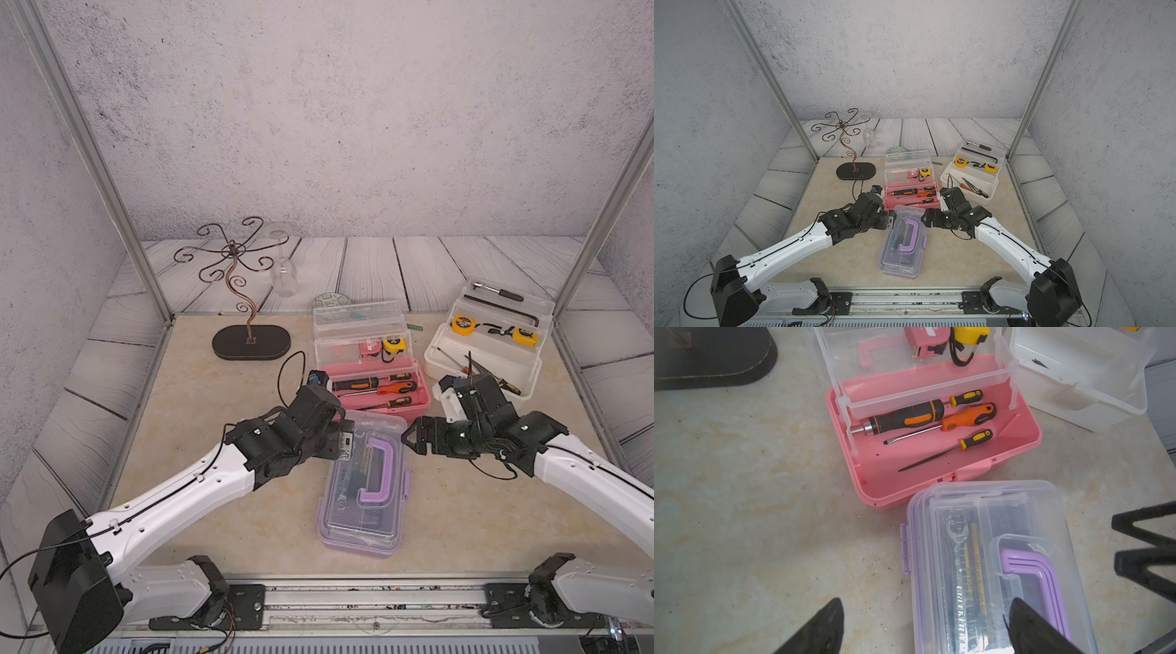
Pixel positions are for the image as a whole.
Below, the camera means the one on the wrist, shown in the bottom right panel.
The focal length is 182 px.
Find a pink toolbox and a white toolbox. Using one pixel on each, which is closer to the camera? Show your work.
Pink toolbox: pixel (880, 480), depth ≈ 27.4 cm
White toolbox: pixel (1077, 397), depth ≈ 30.5 cm
Compare the depths: 27.4 < 30.5
Closer: pink toolbox
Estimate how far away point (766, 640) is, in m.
0.21
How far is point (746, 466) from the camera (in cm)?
24.6
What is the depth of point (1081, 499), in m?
0.34
